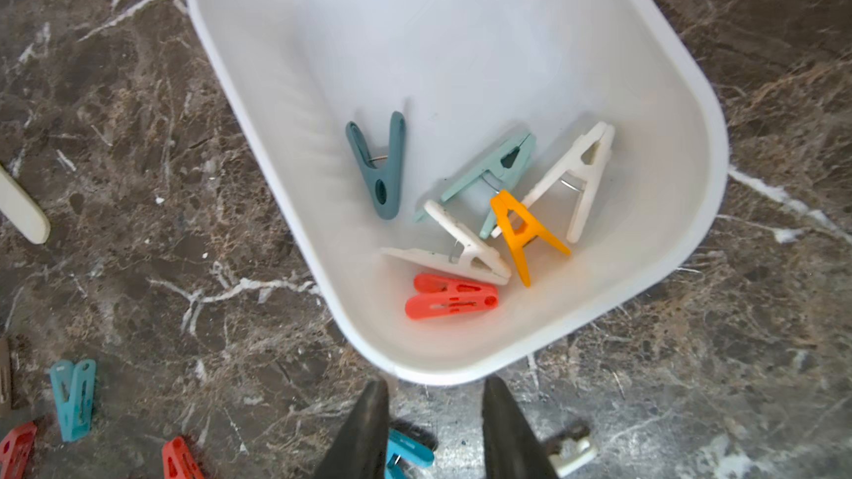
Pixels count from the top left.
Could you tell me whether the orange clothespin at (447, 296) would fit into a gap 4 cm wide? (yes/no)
Yes
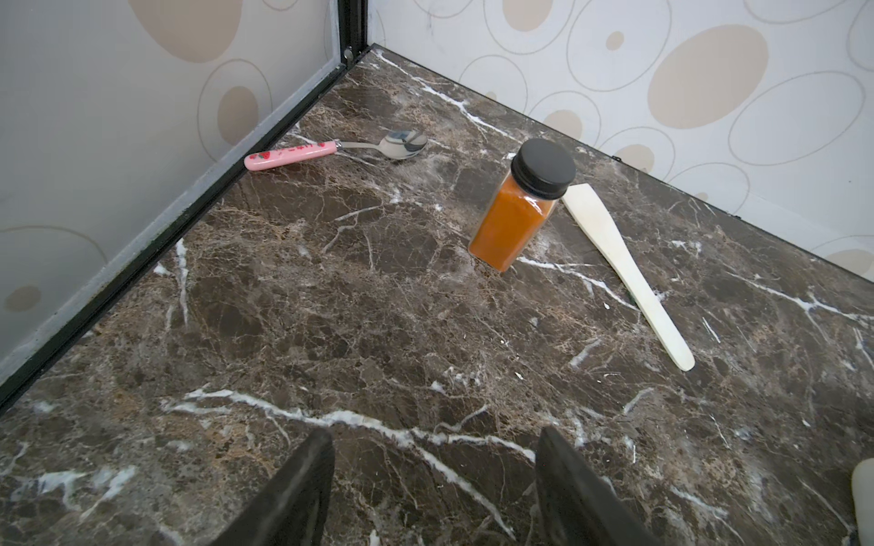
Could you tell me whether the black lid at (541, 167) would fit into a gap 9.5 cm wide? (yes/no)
Yes
